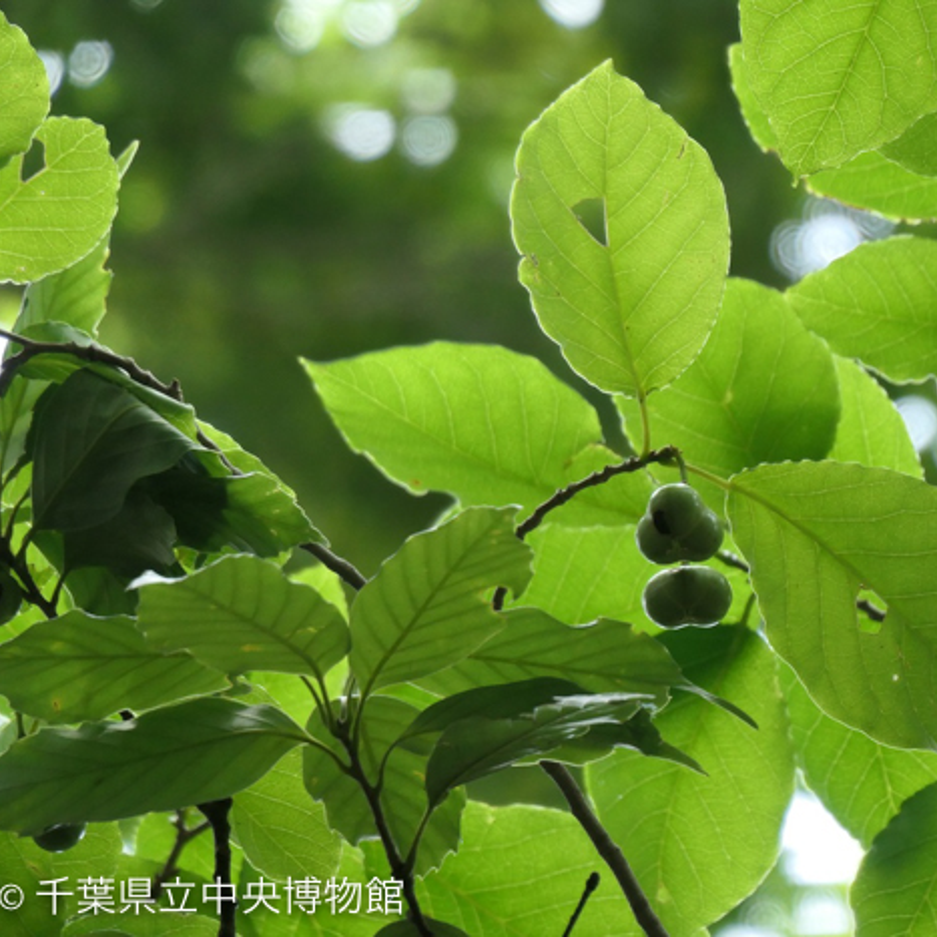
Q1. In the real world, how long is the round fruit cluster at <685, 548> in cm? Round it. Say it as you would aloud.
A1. two centimetres

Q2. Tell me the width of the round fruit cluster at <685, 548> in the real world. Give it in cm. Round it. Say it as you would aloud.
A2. one centimetre

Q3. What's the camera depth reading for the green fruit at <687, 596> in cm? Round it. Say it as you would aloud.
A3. twenty-seven centimetres

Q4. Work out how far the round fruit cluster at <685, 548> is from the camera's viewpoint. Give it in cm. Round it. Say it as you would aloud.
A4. twenty-six centimetres

